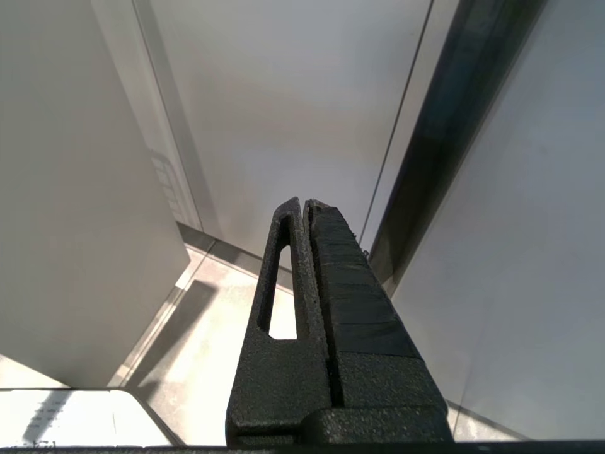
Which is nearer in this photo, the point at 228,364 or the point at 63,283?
the point at 63,283

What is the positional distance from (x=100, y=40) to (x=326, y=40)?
0.213 meters

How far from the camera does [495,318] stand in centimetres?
43.7

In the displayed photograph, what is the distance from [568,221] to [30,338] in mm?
531

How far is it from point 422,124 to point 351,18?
123 mm

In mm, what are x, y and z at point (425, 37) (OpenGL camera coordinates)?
(97, 150, -330)

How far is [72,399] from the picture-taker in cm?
50.6

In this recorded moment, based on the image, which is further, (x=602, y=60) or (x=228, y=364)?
(x=228, y=364)

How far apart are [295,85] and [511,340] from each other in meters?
0.355

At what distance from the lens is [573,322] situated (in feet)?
1.249

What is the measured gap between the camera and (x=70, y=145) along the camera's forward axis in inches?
15.01

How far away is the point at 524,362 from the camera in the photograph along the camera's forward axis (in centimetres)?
47.0

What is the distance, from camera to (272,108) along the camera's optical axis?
1.476ft

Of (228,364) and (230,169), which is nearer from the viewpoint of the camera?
(230,169)

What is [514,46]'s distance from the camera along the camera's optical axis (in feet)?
0.841

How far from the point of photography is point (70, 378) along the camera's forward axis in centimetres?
54.8

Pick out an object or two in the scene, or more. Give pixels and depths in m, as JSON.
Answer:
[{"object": "floor", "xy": [197, 353], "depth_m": 0.735}]

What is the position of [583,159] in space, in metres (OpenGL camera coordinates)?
(0.177, 0.043, -0.268)
